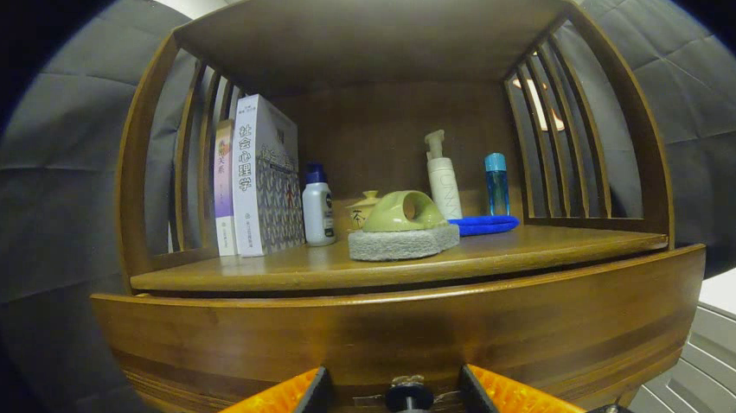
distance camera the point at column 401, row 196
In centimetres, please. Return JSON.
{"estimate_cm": 23.0}

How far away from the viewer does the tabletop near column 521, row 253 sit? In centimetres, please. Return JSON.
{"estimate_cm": 17.4}

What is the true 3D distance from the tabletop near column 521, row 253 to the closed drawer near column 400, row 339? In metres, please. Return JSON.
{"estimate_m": 0.108}

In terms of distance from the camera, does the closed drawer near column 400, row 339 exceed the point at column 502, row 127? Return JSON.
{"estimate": false}

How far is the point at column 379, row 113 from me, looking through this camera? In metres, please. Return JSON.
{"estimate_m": 0.548}

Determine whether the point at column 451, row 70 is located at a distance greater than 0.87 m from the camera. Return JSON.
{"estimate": false}

